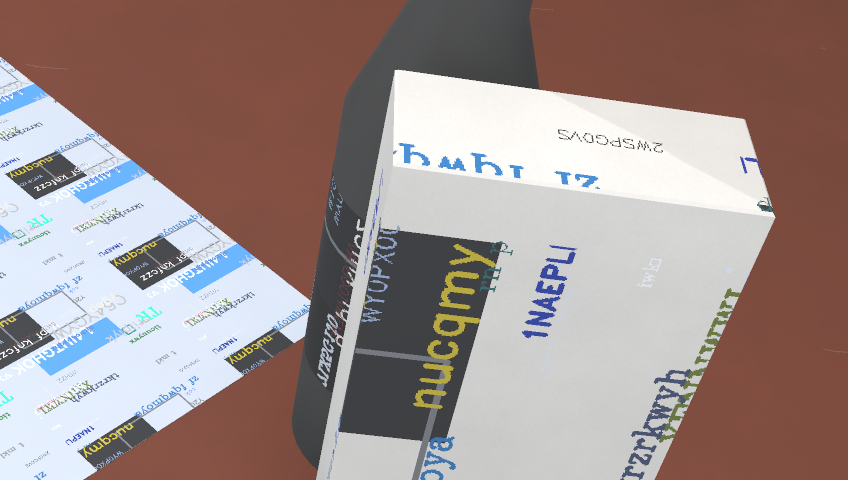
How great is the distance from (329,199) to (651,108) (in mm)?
107

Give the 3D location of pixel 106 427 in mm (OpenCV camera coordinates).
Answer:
(-109, 64, 456)

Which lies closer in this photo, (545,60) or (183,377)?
(183,377)

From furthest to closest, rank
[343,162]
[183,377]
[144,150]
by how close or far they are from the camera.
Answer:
[144,150], [183,377], [343,162]

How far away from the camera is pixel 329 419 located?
16.48 inches

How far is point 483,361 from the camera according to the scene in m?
0.353

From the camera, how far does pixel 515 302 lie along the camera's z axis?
0.339 m

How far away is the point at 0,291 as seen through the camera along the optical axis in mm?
494

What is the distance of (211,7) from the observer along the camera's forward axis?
659mm

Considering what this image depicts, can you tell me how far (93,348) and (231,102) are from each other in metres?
0.163

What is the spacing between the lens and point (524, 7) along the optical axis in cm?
35.1

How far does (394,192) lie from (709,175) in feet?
0.257

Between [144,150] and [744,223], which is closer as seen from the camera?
[744,223]

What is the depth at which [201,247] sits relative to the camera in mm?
530

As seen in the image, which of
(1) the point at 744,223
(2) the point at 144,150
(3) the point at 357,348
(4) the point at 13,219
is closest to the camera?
(1) the point at 744,223

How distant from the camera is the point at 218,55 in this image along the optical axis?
630mm

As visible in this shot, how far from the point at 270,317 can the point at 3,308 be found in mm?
98

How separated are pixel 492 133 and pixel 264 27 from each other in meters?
0.353

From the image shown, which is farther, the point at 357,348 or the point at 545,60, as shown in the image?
the point at 545,60

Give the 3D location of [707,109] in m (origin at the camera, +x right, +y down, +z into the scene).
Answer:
(0.143, -0.066, 0.669)

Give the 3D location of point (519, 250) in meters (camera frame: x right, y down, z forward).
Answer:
(0.023, 0.003, 0.327)

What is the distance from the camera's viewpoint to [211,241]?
534mm

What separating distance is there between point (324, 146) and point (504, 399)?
0.254 metres
